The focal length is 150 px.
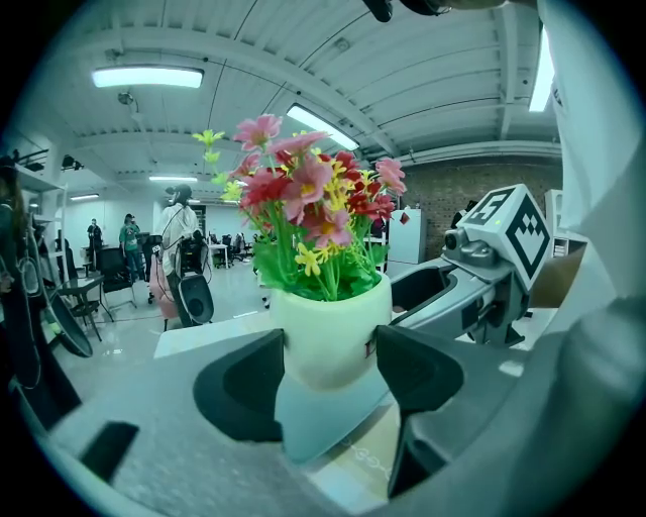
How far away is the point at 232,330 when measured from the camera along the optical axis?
390 millimetres

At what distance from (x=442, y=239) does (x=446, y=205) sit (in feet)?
1.983

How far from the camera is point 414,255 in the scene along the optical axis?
2.151 m

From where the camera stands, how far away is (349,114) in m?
1.557

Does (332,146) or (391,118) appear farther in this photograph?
(332,146)

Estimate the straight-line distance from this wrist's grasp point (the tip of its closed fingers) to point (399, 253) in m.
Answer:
2.503

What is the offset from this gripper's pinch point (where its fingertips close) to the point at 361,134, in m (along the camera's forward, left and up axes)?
(2.075, -0.592, 2.117)

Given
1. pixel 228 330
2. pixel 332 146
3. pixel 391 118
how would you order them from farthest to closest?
pixel 332 146
pixel 391 118
pixel 228 330

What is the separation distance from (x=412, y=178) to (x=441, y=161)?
63.7 centimetres

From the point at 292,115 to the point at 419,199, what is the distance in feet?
8.114

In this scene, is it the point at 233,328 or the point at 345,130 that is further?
the point at 345,130

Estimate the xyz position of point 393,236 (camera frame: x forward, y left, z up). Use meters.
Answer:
(2.379, -1.090, 0.294)

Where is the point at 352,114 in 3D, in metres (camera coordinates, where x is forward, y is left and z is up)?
(1.584, -0.343, 1.866)

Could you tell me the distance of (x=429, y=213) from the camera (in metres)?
2.395

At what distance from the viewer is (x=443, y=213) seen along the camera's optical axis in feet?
7.281

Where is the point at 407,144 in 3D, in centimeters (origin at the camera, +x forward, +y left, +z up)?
(233.6, -153.5, 210.2)

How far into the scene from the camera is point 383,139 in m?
2.104

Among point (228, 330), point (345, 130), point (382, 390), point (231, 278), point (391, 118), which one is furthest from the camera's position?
point (231, 278)

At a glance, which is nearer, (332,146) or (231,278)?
(332,146)

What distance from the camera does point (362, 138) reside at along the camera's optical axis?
2188 millimetres

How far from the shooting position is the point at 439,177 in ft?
7.119

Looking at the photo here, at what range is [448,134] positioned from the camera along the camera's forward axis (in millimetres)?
1732

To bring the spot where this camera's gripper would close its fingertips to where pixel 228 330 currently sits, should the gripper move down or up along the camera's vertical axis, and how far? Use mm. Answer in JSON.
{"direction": "down", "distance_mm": 179}

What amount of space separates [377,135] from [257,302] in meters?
3.295

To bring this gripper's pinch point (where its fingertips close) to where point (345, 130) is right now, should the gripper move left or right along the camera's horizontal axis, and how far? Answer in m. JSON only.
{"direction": "right", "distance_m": 0.308}

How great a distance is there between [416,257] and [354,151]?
7.306 feet

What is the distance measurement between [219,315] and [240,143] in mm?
3038
